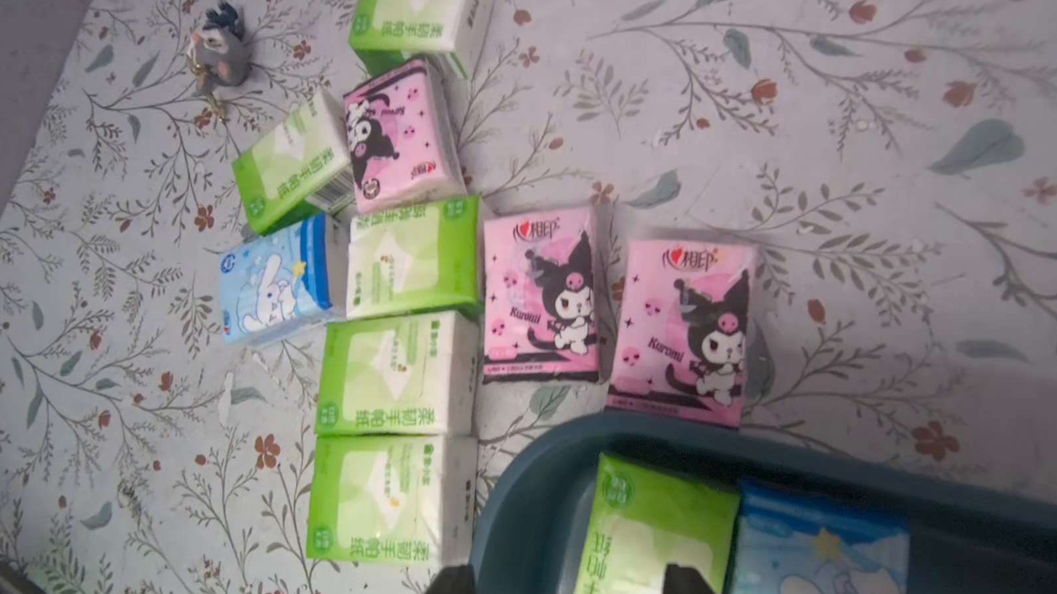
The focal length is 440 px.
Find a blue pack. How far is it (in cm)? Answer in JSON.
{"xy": [284, 274], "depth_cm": 23.9}
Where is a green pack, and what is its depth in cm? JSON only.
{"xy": [662, 519], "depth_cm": 16.2}
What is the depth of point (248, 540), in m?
0.250
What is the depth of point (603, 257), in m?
0.222
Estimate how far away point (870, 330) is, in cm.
18.3
